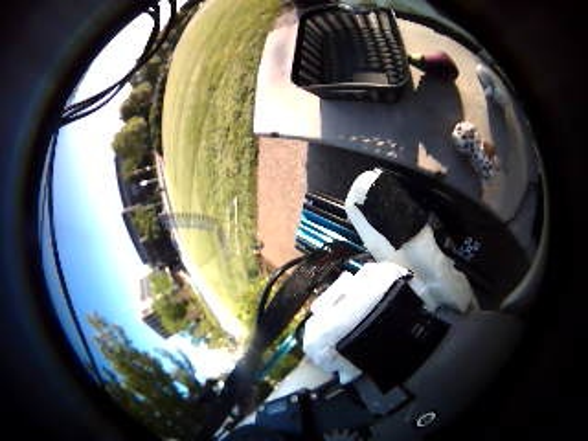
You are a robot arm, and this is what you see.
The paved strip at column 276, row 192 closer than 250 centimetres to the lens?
yep

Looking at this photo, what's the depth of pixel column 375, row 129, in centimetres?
Looks like 33 centimetres.

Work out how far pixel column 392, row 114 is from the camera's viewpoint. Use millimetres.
I'd say 277 millimetres.

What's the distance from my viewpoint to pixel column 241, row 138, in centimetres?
Estimated at 143 centimetres.

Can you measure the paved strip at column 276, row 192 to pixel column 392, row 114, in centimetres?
Approximately 122 centimetres.

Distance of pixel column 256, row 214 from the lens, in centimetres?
About 176 centimetres from the camera.

